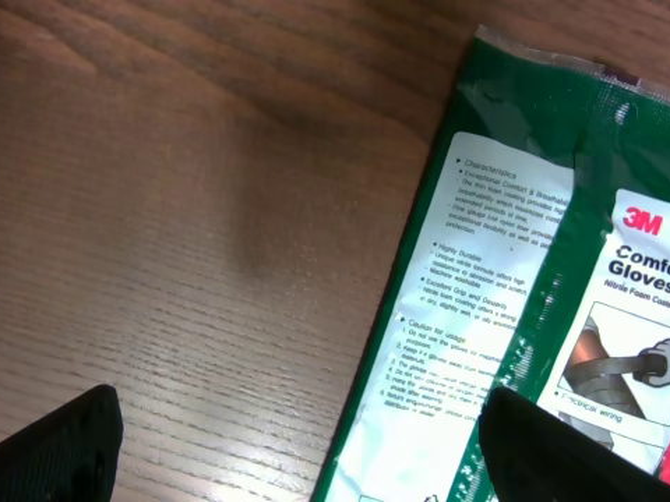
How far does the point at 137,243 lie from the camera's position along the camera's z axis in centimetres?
18.6

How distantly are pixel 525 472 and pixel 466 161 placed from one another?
128 mm

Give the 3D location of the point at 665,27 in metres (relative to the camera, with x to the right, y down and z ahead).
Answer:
(0.139, -0.095, 0.203)

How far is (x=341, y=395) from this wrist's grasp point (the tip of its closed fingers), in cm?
11.1

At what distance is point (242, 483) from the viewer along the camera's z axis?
0.20 m

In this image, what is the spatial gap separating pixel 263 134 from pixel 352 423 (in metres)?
0.13

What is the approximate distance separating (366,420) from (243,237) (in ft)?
0.31

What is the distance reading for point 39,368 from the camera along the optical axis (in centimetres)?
18.6

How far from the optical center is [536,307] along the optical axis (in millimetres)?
189

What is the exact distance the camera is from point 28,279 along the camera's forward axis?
7.18 inches

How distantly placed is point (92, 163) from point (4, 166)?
37mm

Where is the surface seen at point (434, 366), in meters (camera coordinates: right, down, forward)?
(0.041, 0.048, 0.192)

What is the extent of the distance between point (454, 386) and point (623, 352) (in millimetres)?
68

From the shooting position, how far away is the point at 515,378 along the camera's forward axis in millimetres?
192

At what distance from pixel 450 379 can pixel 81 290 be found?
0.527ft

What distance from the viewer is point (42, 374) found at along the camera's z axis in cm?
18.6

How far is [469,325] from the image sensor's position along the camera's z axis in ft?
0.62

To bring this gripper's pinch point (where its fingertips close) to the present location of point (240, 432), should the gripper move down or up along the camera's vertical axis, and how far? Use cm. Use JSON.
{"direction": "down", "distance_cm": 4.7}

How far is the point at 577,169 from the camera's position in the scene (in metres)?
0.19

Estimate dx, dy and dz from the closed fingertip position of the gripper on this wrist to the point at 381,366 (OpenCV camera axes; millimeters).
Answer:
(28, 14, 97)

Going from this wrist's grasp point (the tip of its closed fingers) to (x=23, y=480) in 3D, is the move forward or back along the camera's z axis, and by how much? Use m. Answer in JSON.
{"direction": "back", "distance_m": 0.034}

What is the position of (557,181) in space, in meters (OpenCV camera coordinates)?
(0.087, -0.027, 0.185)
